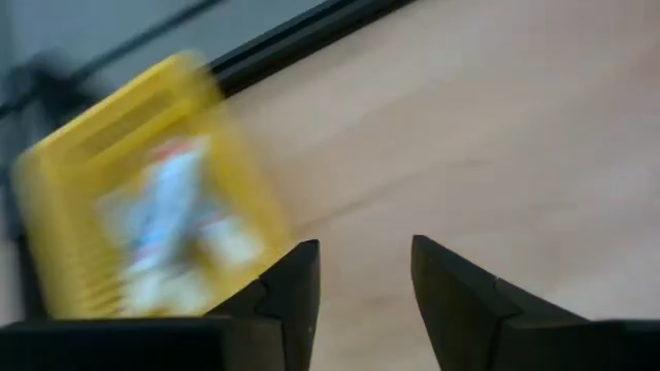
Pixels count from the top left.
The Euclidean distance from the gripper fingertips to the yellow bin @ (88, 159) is 0.188 metres.
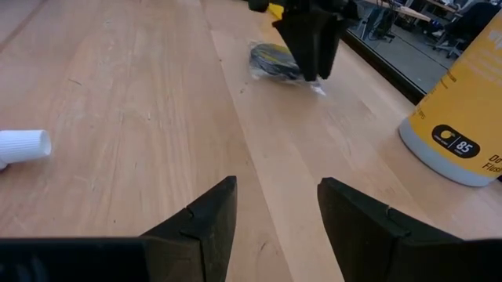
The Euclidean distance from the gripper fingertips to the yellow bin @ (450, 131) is 0.231 metres.
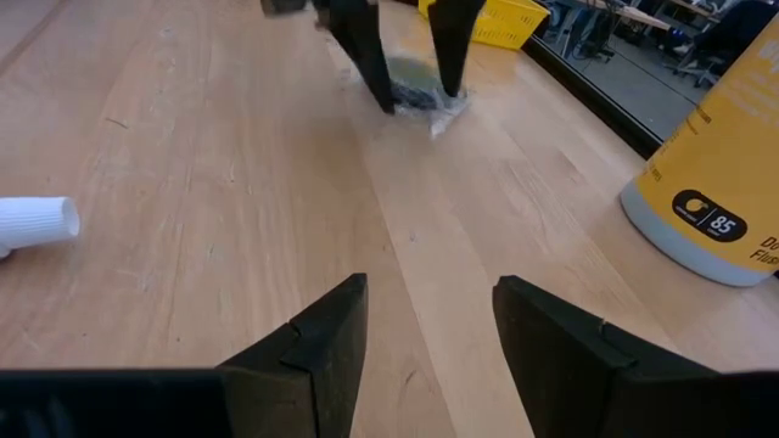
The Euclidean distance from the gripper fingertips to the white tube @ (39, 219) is 0.132 metres.
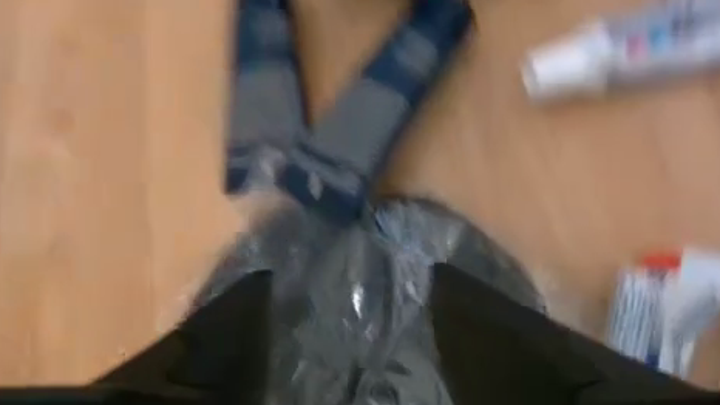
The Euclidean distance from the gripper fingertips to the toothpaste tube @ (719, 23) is 0.174 metres.
